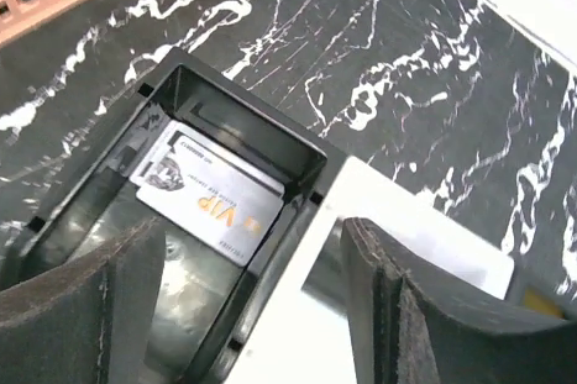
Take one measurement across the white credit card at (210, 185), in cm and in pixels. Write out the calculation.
True size ≈ 6.1 cm
Edge pixels: (183, 227), (232, 153)
Apparent size = √((232 - 183)² + (227 - 153)²) = 89 px
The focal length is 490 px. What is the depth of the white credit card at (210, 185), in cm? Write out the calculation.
Distance = focal length × true size / apparent size = 490 × 6.1 / 89 = 33.6 cm
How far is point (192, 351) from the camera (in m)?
0.303
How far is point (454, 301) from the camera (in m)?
0.081
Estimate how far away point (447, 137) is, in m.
0.402
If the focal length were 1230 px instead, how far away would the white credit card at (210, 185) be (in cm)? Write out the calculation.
Distance = focal length × true size / apparent size = 1230 × 6.1 / 89 = 84.3 cm
